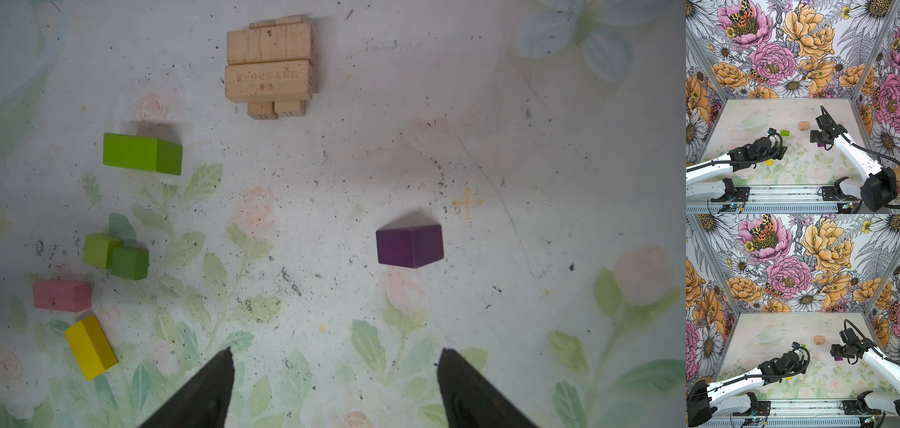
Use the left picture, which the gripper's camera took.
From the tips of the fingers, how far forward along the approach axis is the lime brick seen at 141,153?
around 16.9 cm
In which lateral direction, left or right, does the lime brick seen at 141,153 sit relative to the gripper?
left
